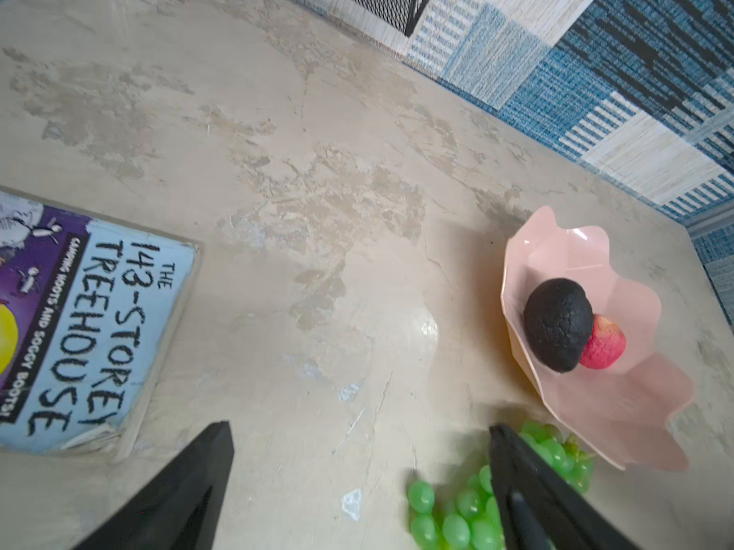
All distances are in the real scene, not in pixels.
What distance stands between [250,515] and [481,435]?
0.655ft

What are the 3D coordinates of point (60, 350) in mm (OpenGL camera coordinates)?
(-169, -39, -165)

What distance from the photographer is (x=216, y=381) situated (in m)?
0.215

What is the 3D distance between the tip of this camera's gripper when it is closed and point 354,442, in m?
0.161

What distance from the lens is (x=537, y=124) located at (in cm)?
58.1

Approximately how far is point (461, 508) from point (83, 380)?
0.253 m

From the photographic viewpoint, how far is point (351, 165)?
0.346 m

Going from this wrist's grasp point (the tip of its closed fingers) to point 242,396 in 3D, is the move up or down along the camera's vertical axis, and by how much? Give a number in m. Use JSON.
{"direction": "down", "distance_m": 0.032}

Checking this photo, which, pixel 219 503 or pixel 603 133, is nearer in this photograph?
pixel 219 503

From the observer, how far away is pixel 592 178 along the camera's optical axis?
59.7 cm

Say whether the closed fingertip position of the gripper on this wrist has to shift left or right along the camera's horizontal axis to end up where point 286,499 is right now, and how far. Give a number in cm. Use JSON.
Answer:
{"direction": "left", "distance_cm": 5.0}

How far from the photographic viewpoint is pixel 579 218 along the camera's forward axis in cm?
51.7

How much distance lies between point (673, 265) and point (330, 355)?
706 mm

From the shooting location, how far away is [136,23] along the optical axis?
0.297 meters

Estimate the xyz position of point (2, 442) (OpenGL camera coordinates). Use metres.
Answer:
(-0.166, -0.072, -0.138)

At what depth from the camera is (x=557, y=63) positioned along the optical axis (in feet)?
1.618

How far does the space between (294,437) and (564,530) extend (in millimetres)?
194

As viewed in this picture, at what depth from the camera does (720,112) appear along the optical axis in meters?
0.534

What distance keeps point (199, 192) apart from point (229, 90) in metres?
0.127

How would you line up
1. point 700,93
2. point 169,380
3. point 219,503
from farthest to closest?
point 700,93
point 169,380
point 219,503

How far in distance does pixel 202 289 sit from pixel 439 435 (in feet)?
0.739

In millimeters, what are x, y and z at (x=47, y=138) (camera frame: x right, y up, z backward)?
(-244, 98, -225)

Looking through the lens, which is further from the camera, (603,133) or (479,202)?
(603,133)

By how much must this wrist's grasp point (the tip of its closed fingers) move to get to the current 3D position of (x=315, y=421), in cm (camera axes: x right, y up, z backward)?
(-3.6, -5.5, -13.8)

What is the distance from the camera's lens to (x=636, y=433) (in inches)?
12.27

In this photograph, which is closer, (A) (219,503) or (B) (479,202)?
(A) (219,503)

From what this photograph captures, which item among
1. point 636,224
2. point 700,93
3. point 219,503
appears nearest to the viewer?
point 219,503
